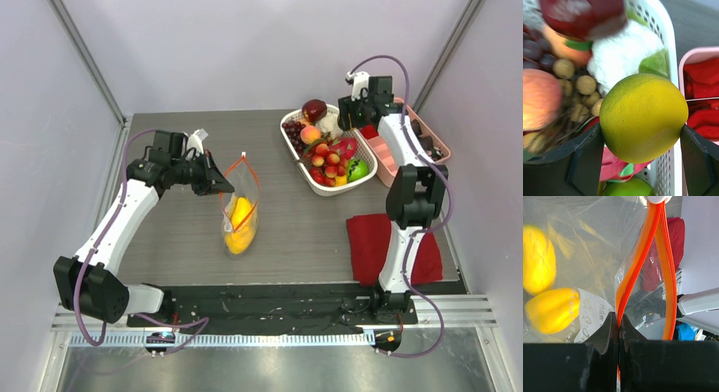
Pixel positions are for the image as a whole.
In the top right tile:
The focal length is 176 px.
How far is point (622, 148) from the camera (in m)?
0.125
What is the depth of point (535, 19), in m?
0.234
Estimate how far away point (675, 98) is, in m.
0.126
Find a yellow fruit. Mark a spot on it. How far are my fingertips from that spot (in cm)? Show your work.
Where the fingertips would meet: at (643, 128), depth ≈ 14.9 cm
Yellow fruit: at (642, 114), depth ≈ 11.8 cm
Ahead = object depth - fingertip depth = 11.8 - 14.9 = -3.1 cm
Right of the fingertips ≈ 0.0 cm
Down from the fingertips ≈ -1.3 cm
Total distance = sqrt(ahead^2 + right^2 + down^2) = sqrt((-3.1)^2 + 0.0^2 + (-1.3)^2) = 3.4 cm
